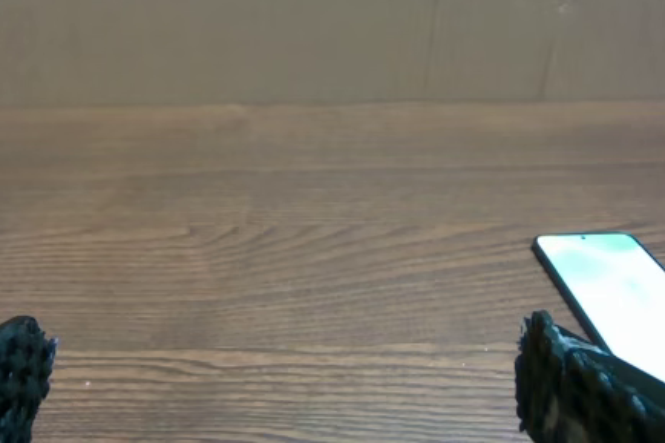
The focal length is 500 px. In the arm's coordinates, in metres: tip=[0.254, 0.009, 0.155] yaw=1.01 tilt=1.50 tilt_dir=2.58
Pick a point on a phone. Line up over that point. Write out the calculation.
Phone: pixel (633, 298)
Where the gripper would land: below the picture
Gap right in the picture ≈ 0.223 m
Gap up in the picture ≈ 0.170 m
Picture right, in the arm's axes = (cos(yaw), sin(yaw)) = (cos(1.01), sin(1.01)) = (0.532, 0.847)
Picture up, in the arm's axes = (-sin(yaw), cos(yaw)) = (-0.847, 0.532)
Move = gap right × picture right + gap up × picture up = 0.223 × (0.532, 0.847) + 0.170 × (-0.847, 0.532) = (-0.025, 0.279) m
Goal = tip + move = (0.254, 0.009) + (-0.025, 0.279) = (0.229, 0.288) m
Distance to move = √((-0.025)² + 0.279²) = 0.280 m
Lined up before the move (within 0.02 m)? 0.280 ≥ 0.02, so no
